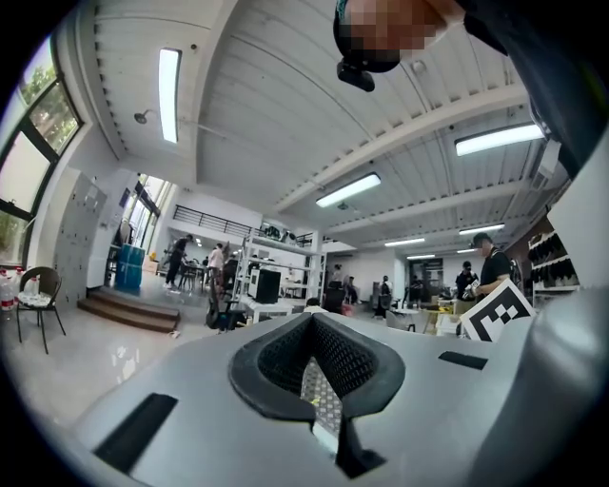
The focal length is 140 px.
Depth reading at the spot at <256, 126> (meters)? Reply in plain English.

I'd estimate 1.41 metres.

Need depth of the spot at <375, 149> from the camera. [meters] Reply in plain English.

About 1.39 metres.

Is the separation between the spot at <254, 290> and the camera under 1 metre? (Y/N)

N.

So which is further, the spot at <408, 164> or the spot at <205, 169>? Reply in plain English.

Farther: the spot at <205, 169>

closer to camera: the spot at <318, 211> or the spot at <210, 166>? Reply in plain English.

The nearer one is the spot at <210, 166>.

